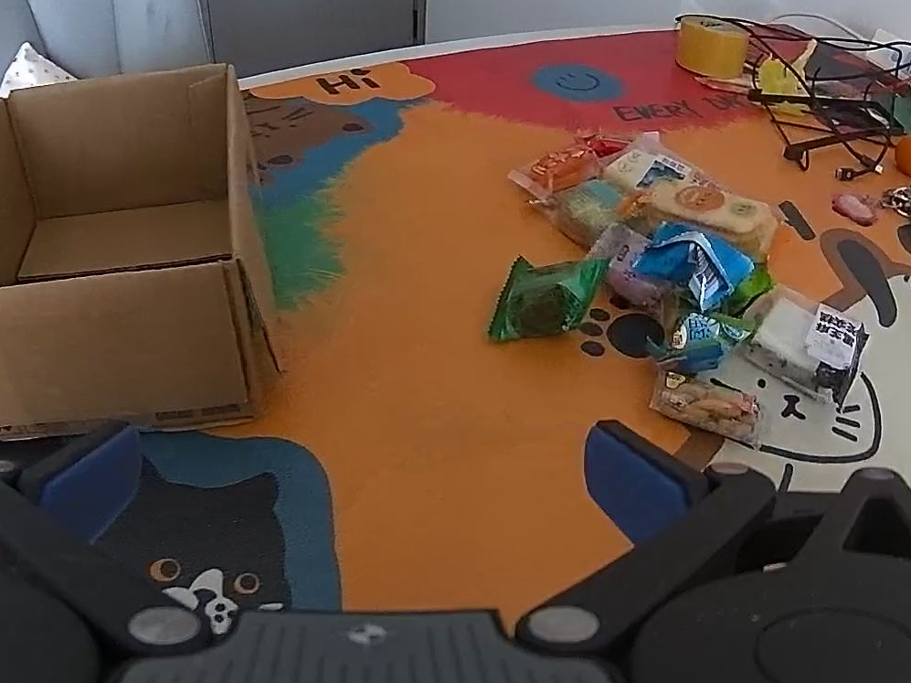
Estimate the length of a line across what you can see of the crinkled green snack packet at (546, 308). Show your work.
Physical size ~ 3.6 cm
Opposite edges: (546, 335), (547, 266)
Size in pixels = sqrt((547 - 546)**2 + (335 - 266)**2) = 69 px
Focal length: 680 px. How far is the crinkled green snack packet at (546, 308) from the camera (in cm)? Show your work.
Distance from the camera = focal length * physical size / size in pixels = 680 * 3.6 / 69 = 35.5 cm
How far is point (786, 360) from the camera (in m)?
0.310
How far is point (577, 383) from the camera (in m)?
0.330
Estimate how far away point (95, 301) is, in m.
0.247
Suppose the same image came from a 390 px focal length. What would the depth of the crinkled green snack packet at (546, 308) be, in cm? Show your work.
Distance from the camera = focal length * physical size / size in pixels = 390 * 3.6 / 69 = 20.3 cm
